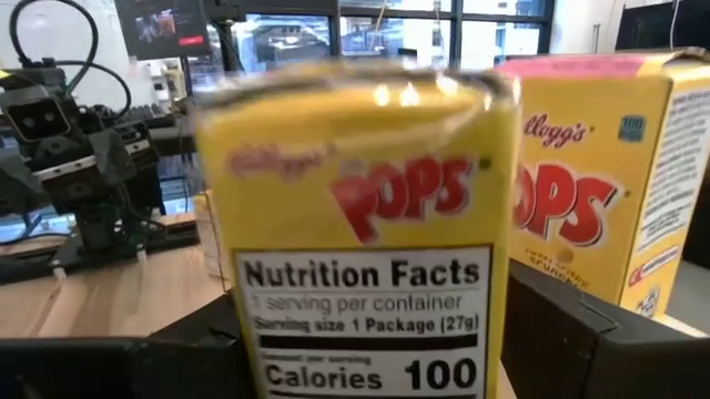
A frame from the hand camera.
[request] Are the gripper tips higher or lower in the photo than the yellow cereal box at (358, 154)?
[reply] lower
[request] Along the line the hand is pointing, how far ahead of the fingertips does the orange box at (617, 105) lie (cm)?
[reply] 1.4
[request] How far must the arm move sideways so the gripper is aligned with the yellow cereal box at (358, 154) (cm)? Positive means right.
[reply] -1.1
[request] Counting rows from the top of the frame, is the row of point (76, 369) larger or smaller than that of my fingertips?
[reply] larger
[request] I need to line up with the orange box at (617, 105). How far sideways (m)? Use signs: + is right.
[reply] 0.066
